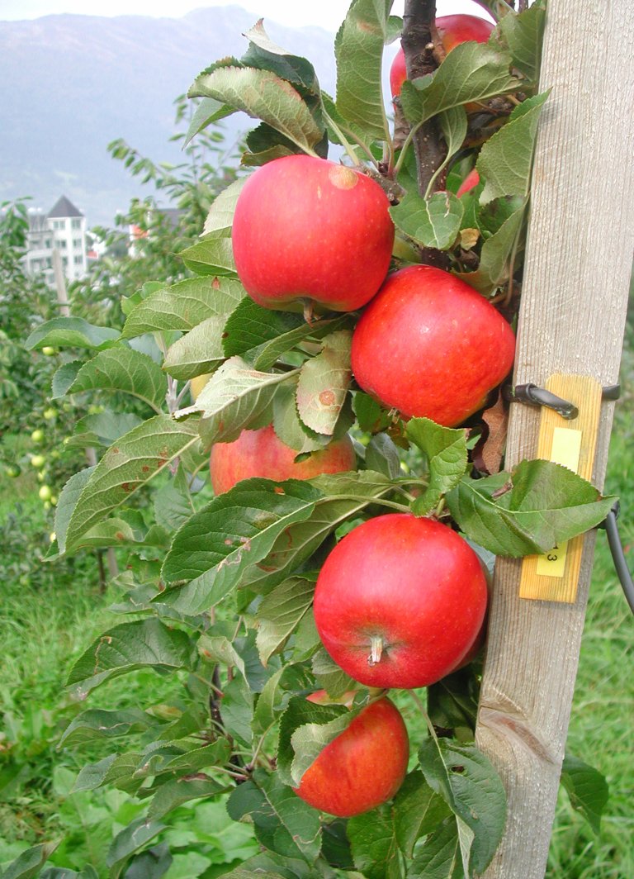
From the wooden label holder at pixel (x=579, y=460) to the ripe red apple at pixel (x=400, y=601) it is 10.9 cm.
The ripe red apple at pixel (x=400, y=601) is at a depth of 53.7 cm.
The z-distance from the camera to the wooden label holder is 56.9 cm.
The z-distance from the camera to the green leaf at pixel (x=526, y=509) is 54.3 cm.
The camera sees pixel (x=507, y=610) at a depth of 58.8 cm.
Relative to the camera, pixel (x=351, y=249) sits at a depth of 53.7 cm.
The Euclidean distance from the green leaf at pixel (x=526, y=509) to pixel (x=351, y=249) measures 13.7 cm.
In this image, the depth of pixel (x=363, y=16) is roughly 54.5 cm.
